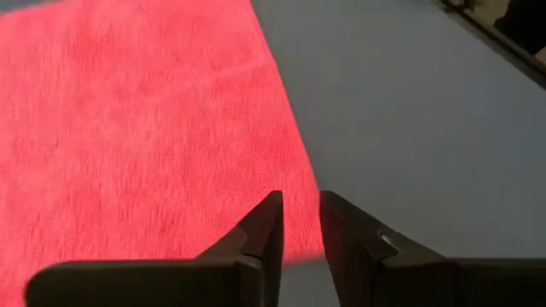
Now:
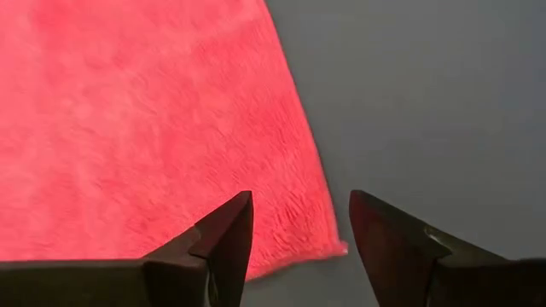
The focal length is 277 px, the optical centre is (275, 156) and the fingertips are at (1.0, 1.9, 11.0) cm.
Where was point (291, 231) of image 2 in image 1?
[289, 237]
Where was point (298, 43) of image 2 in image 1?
[298, 87]
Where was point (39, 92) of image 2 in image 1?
[69, 114]
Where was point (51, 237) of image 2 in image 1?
[74, 238]
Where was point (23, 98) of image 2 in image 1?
[55, 116]
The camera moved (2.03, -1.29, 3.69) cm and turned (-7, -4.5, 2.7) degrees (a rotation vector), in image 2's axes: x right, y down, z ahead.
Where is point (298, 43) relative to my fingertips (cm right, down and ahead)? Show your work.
Match in image 1: (298, 87)
Lens distortion: small
With the camera's turn undone = (298, 87) rotated by (7, 4.5, -2.7) degrees = (317, 47)
Shift in x = 317 - 298 = 19 px
Pixels from centre = 317 - 275 = 42 px
Depth = (focal length * move right - pixels from centre * move ahead) / shift = (277 * 2.03 - 42 * 3.69) / 19 = (562.31 - 154.98) / 19 = 407.33 / 19 = 21.4 cm
Right of the camera = (x - centre x) * depth / focal length = (298 - 275) * 21.4 / 277 = 1.8 cm
Down from the camera = (y - centre y) * depth / focal length = (43 - 156) * 21.4 / 277 = -8.7 cm
Offset = (right, down, depth) - fingertips = (1.8, -8.7, 21.4) - (1.0, 1.9, 11.0) = (0.8, -10.6, 10.4) cm
Is that point where the fingertips would close? no
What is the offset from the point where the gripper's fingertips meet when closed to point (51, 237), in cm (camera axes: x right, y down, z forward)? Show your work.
Match in image 1: (74, 238)
Lens distortion: small
With the camera's turn undone = (74, 238) rotated by (7, 4.5, -2.7) degrees = (113, 207)
Shift in x = 113 - 51 = 62 px
Pixels from centre = 113 - 275 = -162 px
Depth = (focal length * move right - pixels from centre * move ahead) / shift = (277 * 2.03 - (-162) * 3.69) / 62 = (562.31 - (-597.78)) / 62 = 1160.09 / 62 = 18.7 cm
Right of the camera ~ -15.3 cm
Down from the camera ~ 5.5 cm
Offset = (right, down, depth) - fingertips = (-15.3, 5.5, 18.7) - (1.0, 1.9, 11.0) = (-16.3, 3.6, 7.7) cm
Is that point where the fingertips would close? no
